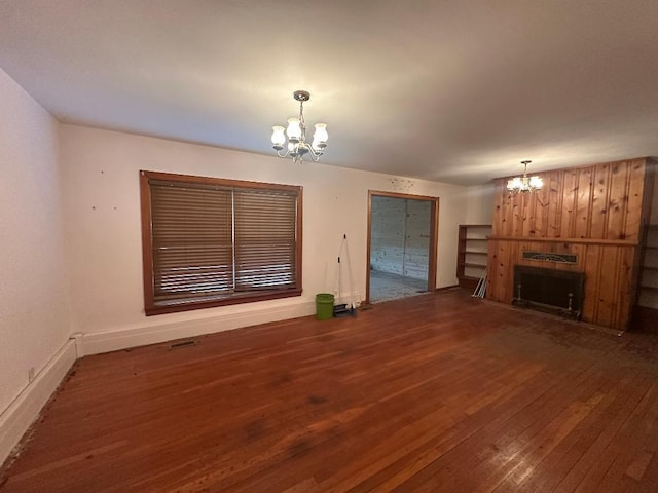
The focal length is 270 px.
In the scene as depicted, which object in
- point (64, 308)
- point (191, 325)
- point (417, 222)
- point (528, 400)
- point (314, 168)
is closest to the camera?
point (528, 400)

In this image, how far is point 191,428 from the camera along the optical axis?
1.93 m

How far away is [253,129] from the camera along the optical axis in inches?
113

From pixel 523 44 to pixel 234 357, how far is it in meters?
3.44

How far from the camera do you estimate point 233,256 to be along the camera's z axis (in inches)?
150

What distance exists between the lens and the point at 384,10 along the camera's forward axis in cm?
127

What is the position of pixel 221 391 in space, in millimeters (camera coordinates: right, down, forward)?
(-926, 1254, 2367)

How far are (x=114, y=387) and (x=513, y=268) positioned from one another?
19.8ft

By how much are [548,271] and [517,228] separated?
2.99ft

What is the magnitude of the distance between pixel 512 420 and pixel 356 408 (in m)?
1.17

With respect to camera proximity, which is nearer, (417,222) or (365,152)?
(365,152)

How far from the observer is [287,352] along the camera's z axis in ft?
10.2

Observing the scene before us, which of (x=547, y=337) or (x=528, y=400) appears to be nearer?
(x=528, y=400)

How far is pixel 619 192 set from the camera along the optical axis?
3.93m

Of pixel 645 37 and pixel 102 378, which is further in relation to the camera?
pixel 102 378

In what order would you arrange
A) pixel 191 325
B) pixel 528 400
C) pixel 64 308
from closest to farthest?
pixel 528 400, pixel 64 308, pixel 191 325

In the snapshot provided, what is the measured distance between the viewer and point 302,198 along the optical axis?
14.1 feet

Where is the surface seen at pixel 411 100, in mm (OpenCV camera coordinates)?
(649, -1150, 2154)

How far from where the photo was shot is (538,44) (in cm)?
149

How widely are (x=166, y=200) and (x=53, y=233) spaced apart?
106cm

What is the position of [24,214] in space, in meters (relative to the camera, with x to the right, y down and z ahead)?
(-2.30, -0.24, 2.07)

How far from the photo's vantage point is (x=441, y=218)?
6.18 meters

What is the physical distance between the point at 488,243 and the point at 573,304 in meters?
1.67
